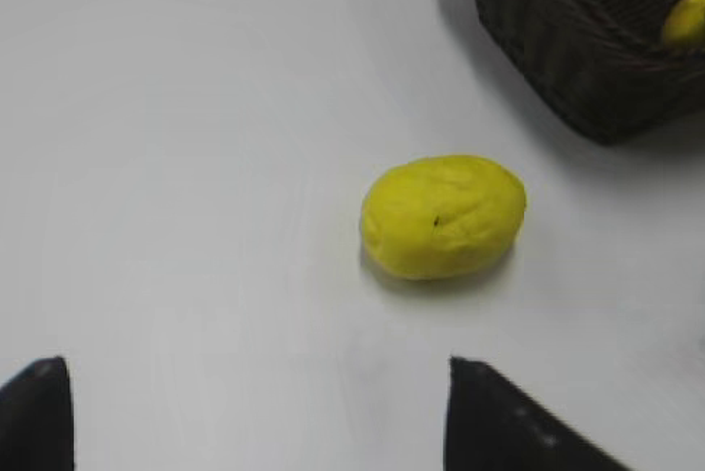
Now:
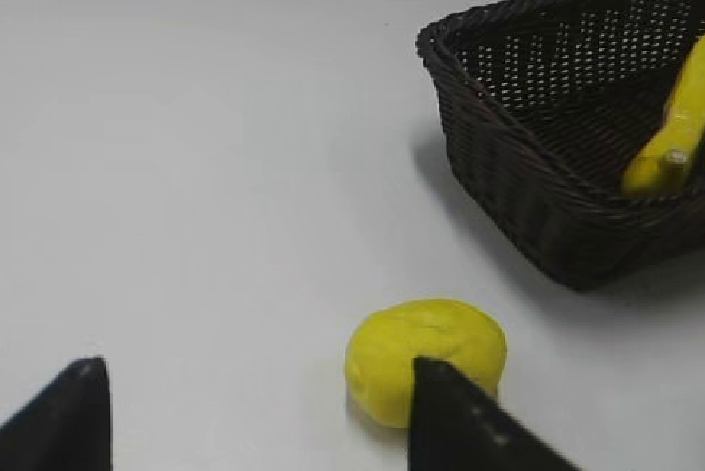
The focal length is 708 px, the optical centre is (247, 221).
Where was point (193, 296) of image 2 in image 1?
[208, 152]
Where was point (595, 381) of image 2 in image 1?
[611, 236]
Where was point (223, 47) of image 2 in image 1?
out of view
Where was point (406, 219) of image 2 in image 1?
[428, 71]
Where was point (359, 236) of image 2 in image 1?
[379, 90]
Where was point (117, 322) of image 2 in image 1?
[133, 178]
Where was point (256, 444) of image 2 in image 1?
[273, 295]
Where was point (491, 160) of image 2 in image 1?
[524, 6]
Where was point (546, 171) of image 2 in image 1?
[583, 18]
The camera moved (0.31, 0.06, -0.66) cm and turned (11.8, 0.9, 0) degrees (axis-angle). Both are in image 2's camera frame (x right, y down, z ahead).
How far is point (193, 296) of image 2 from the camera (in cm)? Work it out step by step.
Same point in image 1: (208, 152)
Lens distortion: small
With the camera's turn undone = (208, 152) rotated by (-11.8, -0.9, 0) degrees = (197, 298)
Shift in x = 197 - 193 = 4 px, too small to triangulate
Depth ≈ 44.5 cm
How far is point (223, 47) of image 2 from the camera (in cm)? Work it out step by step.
Same point in image 1: out of view, so can't triangulate
Depth ≈ 63.7 cm
